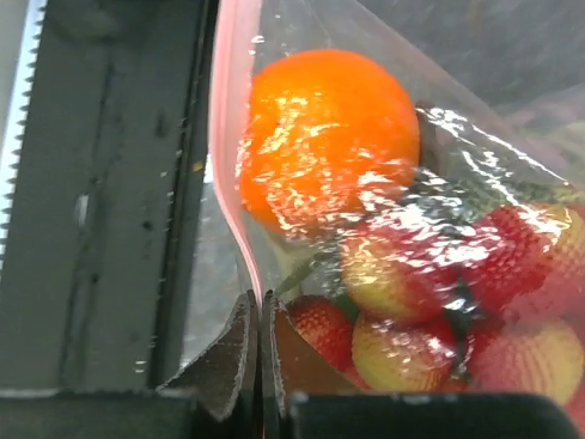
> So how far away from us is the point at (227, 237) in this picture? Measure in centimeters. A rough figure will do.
32
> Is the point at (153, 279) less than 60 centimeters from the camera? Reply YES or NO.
YES.
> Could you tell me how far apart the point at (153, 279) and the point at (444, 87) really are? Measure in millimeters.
245
